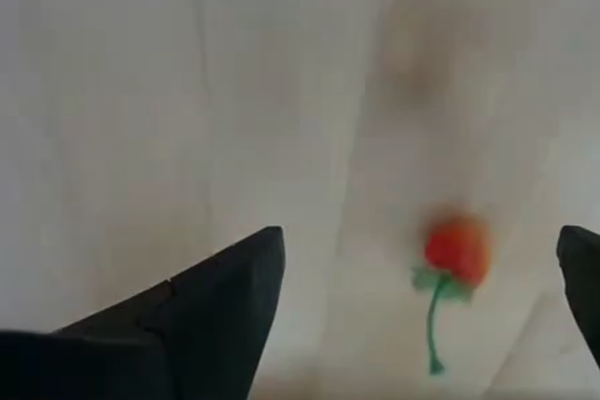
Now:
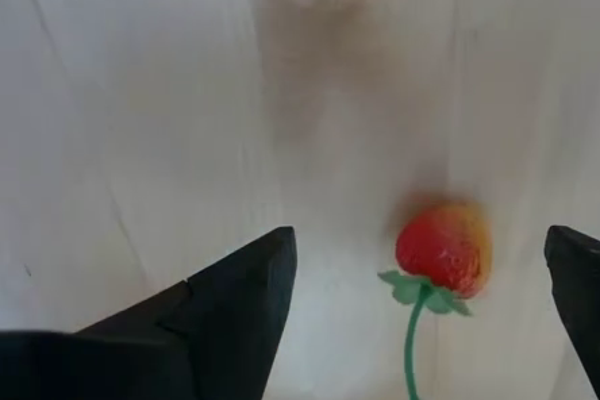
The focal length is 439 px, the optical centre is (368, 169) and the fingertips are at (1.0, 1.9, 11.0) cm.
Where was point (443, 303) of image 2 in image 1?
[455, 293]
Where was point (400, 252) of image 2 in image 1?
[428, 251]
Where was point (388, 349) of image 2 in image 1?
[399, 325]
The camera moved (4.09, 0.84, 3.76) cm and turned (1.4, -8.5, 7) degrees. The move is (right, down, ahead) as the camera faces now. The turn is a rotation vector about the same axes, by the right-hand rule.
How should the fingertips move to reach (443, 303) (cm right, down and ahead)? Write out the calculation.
Match in image 1: (455, 293)
Lens distortion: small
With the camera's turn undone = (455, 293) rotated by (-1.4, 8.5, -7) degrees = (542, 294)
Shift in x = 542 - 443 = 99 px
Pixels from centre = 542 - 368 = 174 px
Depth = (focal length * move right - pixels from centre * move ahead) / shift = (439 * 4.09 - 174 * 3.76) / 99 = (1795.51 - 654.24) / 99 = 1141.27 / 99 = 11.5 cm
Right of the camera = (x - centre x) * depth / focal length = (443 - 368) * 11.5 / 439 = 2.0 cm
Down from the camera = (y - centre y) * depth / focal length = (303 - 169) * 11.5 / 439 = 3.5 cm
From the fingertips = (right, down, depth) - fingertips = (2.0, 3.5, 11.5) - (1.0, 1.9, 11.0) = (1.0, 1.6, 0.5) cm
Between the fingers? maybe
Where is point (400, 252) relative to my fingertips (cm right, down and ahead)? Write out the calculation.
Match in image 1: (428, 251)
Lens distortion: small
With the camera's turn undone = (428, 251) rotated by (-1.4, 8.5, -7) degrees = (507, 253)
Shift in x = 507 - 400 = 107 px
Pixels from centre = 507 - 368 = 139 px
Depth = (focal length * move right - pixels from centre * move ahead) / shift = (439 * 4.09 - 139 * 3.76) / 107 = (1795.51 - 522.64) / 107 = 1272.87 / 107 = 11.9 cm
Right of the camera = (x - centre x) * depth / focal length = (400 - 368) * 11.9 / 439 = 0.9 cm
Down from the camera = (y - centre y) * depth / focal length = (252 - 169) * 11.9 / 439 = 2.2 cm
From the fingertips = (right, down, depth) - fingertips = (0.9, 2.2, 11.9) - (1.0, 1.9, 11.0) = (-0.1, 0.3, 0.9) cm
Between the fingers? maybe
